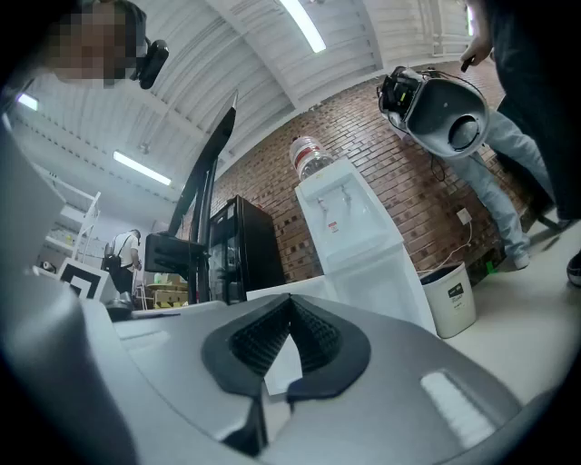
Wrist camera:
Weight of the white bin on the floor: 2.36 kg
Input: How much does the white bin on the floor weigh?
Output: The white bin weighs 2.36 kg.
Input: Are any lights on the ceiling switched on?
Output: Yes, they are on.
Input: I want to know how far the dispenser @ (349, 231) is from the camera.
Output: 497 mm
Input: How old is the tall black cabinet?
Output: I can't tell the cabinet's age from what I see.
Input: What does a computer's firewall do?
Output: It monitors network traffic and blocks connections that its rules don't allow.
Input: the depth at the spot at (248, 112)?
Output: 1754 mm
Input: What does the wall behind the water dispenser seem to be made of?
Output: It seems to be made of brick.
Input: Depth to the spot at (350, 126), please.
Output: 1117 mm
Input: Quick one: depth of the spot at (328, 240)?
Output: 527 mm
